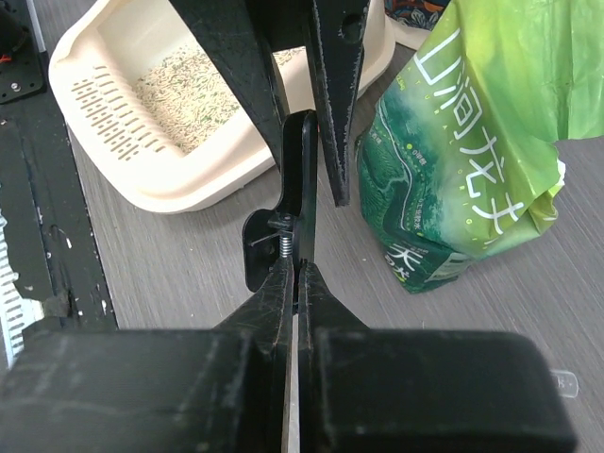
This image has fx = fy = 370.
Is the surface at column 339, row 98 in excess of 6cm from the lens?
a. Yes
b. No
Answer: a. Yes
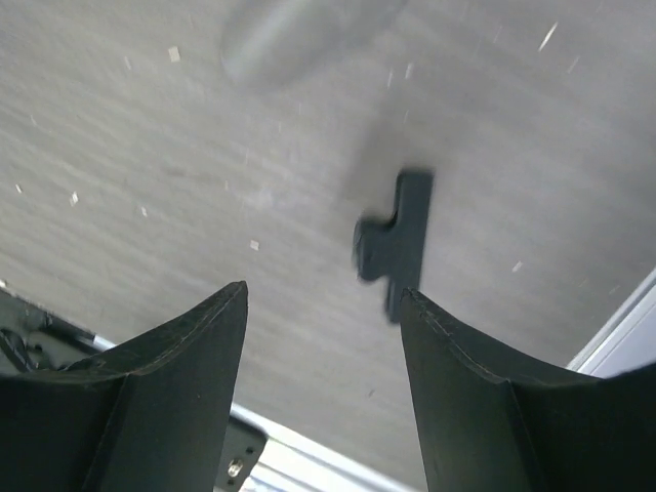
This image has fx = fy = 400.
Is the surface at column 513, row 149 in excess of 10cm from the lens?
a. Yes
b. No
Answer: a. Yes
